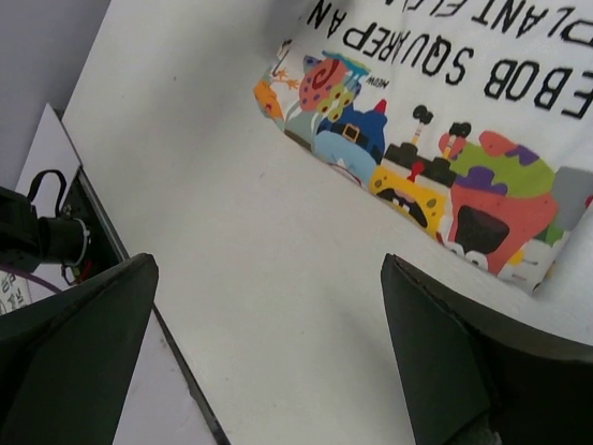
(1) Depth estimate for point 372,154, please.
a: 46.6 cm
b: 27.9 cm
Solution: b
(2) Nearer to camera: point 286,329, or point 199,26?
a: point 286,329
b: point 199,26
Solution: a
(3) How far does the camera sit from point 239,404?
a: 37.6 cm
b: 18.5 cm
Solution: a
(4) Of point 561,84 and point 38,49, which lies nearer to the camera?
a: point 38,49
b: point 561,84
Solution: b
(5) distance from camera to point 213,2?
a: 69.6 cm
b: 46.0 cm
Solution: b
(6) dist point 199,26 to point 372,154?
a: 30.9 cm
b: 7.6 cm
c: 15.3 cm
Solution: a
